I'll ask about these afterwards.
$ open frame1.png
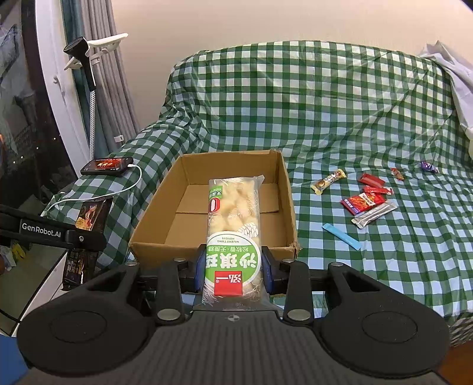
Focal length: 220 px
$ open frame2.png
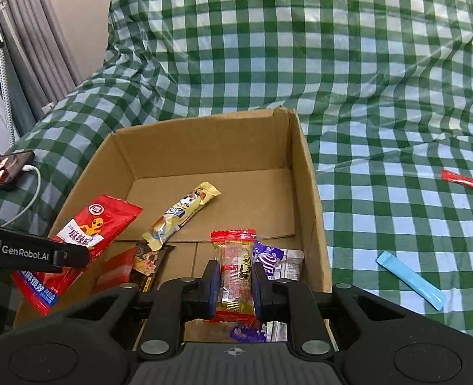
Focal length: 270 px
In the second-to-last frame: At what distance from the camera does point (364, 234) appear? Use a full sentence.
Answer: From where the picture was taken, point (364, 234) is about 0.459 m away.
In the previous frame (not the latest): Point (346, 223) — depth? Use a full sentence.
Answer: The camera's distance to point (346, 223) comes out to 0.500 m.
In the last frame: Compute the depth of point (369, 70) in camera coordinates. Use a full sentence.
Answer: The depth of point (369, 70) is 0.472 m.
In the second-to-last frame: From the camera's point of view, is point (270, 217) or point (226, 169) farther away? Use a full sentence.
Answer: Of point (226, 169) and point (270, 217), the camera is farther from point (226, 169).
